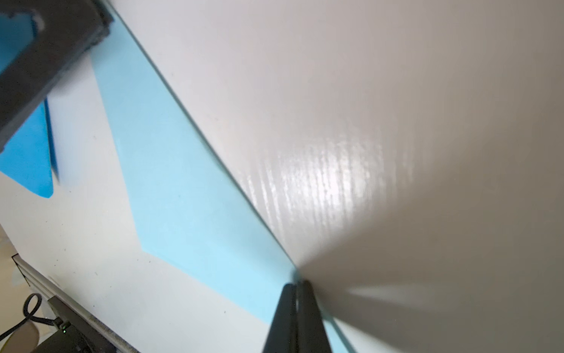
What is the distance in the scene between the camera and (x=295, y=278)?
9.6 cm

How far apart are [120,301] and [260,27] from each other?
28.0cm

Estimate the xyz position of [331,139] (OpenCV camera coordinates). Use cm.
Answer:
(1.2, -0.9, 6.2)

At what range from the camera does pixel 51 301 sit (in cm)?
43.3

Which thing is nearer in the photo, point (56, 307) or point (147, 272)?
point (147, 272)

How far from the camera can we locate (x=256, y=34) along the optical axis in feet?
0.195

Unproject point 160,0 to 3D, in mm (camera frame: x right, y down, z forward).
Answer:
(-35, -47, 70)

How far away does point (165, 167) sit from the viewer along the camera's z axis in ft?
0.355

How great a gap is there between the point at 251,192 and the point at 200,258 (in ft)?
0.197

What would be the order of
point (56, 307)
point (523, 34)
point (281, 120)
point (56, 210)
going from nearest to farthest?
point (523, 34) → point (281, 120) → point (56, 210) → point (56, 307)

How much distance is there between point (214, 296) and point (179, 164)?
7.5cm

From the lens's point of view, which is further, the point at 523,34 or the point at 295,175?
the point at 295,175

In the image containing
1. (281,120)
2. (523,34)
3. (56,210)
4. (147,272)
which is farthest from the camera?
(56,210)

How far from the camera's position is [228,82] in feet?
0.231

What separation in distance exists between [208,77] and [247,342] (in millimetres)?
131

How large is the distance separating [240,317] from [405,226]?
105mm

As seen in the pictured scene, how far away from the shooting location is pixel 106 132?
0.123 m

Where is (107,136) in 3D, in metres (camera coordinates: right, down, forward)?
(-0.084, -0.018, 0.125)

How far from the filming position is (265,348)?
0.070m

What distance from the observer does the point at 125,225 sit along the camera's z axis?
164 millimetres

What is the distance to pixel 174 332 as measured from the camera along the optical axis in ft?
0.654

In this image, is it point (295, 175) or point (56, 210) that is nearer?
point (295, 175)

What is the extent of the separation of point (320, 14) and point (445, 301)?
0.238 feet
